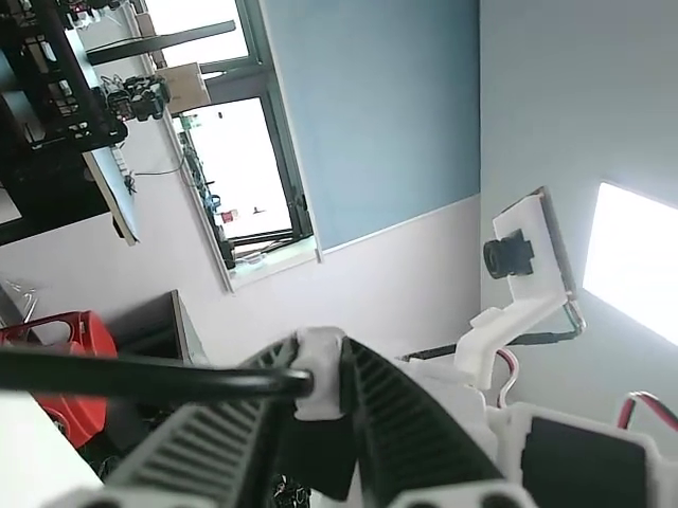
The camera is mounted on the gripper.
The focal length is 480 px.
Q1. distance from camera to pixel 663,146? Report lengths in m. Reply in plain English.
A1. 1.43 m from the camera.

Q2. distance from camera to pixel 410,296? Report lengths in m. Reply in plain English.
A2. 2.74 m from the camera.

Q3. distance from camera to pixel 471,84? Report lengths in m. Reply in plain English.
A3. 2.24 m from the camera.

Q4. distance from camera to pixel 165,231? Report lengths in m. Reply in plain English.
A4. 2.05 m from the camera.

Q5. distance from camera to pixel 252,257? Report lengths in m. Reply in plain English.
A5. 2.32 m from the camera.

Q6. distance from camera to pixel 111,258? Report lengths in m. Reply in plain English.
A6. 2.01 m from the camera.

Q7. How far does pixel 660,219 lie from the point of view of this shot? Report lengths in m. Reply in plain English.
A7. The depth is 1.47 m.

